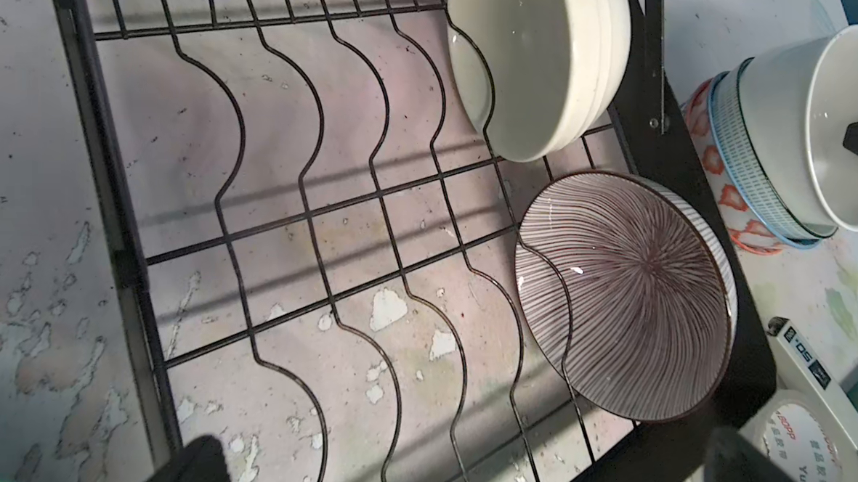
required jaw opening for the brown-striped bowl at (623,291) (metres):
0.108
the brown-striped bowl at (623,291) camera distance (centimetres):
26.7
